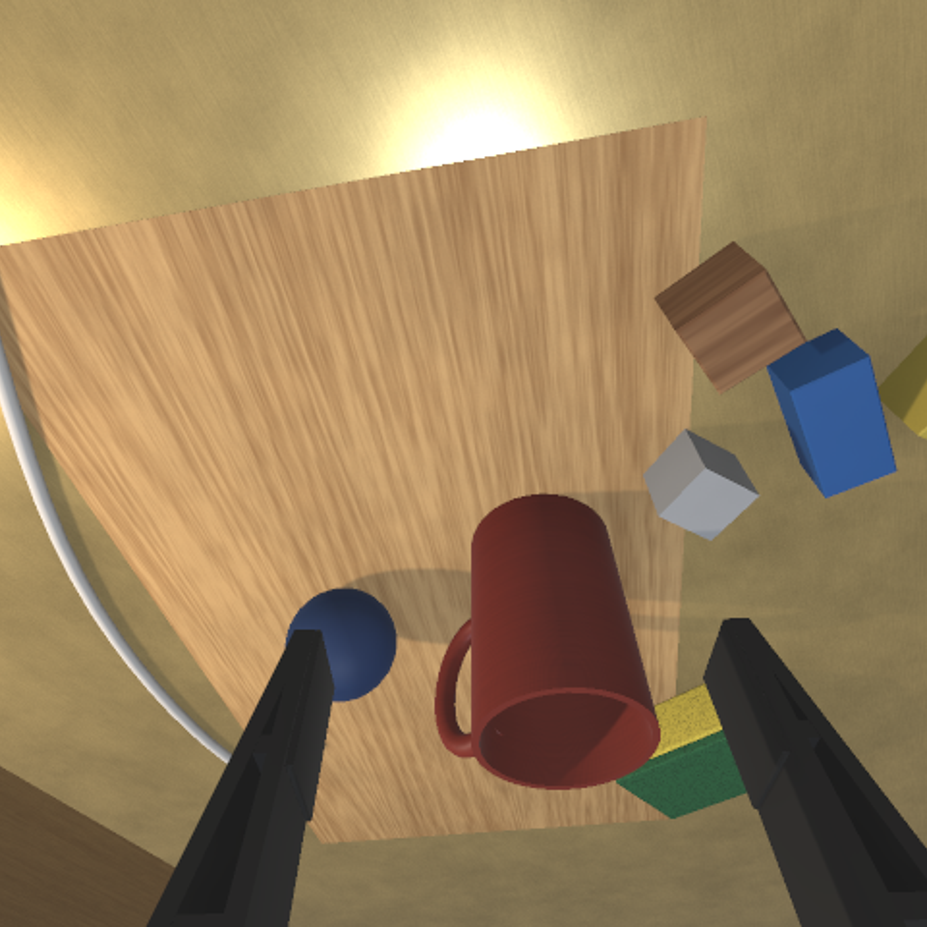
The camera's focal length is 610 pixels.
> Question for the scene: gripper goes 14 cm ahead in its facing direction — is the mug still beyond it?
No.
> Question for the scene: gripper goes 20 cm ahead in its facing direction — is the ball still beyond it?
No.
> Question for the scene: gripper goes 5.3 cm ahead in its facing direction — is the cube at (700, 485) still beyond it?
Yes.
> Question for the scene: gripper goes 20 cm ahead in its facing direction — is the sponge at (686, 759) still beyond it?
No.
